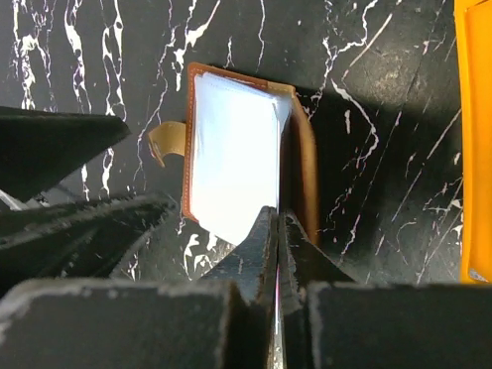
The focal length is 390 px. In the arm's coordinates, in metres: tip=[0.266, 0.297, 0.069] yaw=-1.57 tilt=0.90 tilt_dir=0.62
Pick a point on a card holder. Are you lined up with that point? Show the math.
Card holder: at (173, 137)
Going straight down, the gripper lands at: (347, 191)
Error right in the image ≈ -0.122 m
Error up in the image ≈ 0.021 m
Image right, in the arm's axes = (cos(yaw), sin(yaw)) = (cos(-1.57), sin(-1.57)) = (0.001, -1.000)
Image up, in the arm's axes = (-sin(yaw), cos(yaw)) = (1.000, 0.001)
Move = error right * image right + error up * image up = -0.122 * (0.001, -1.000) + 0.021 * (1.000, 0.001) = (0.021, 0.122) m
New position = tip + move = (0.266, 0.297) + (0.021, 0.122) = (0.287, 0.419) m
Distance to move = sqrt(0.021^2 + 0.122^2) = 0.124 m
Lined up (within 0.02 m)? 0.124 >= 0.02, so no
